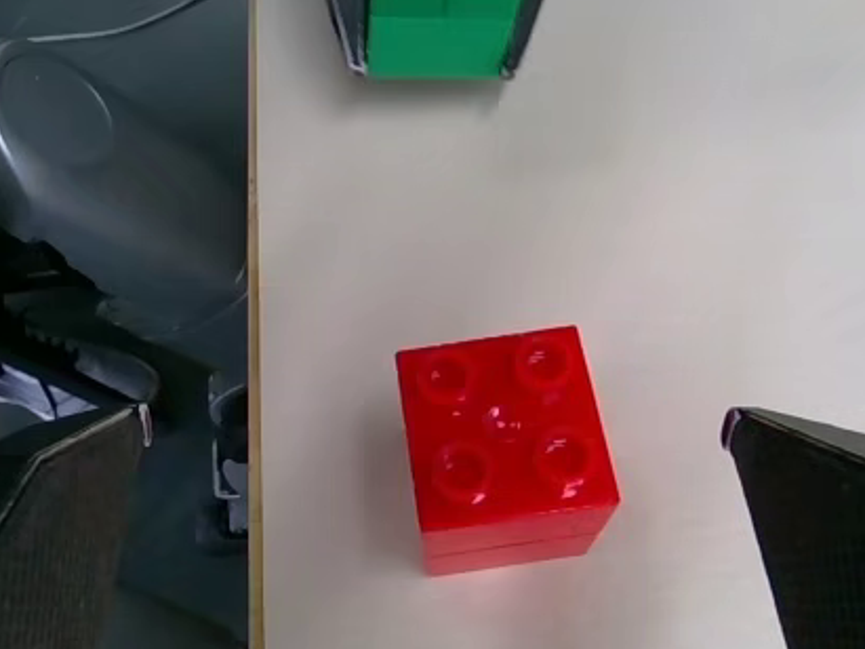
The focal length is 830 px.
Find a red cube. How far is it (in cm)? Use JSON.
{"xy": [508, 447], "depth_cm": 12.8}
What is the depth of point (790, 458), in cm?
8.8
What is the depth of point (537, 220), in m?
0.189
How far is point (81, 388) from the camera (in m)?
0.893
